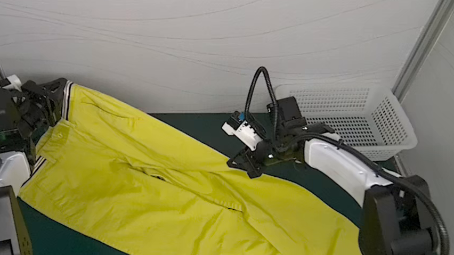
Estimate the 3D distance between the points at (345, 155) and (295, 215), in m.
0.395
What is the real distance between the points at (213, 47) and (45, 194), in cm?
61.0
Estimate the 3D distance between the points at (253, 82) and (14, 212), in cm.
53.5
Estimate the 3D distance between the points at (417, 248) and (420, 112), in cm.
68.7
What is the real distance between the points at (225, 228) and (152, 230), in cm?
18.5
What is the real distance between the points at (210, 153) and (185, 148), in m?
0.062
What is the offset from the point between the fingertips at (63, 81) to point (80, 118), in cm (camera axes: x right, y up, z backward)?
3.2, -8.3, -2.8
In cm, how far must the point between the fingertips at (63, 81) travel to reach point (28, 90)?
10.9
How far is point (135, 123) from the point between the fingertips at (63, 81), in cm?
19.2
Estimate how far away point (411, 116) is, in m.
1.115
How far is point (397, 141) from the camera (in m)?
1.094
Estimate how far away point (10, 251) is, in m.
0.540
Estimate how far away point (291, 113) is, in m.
0.804
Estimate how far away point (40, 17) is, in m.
1.004
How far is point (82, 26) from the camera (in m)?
1.026
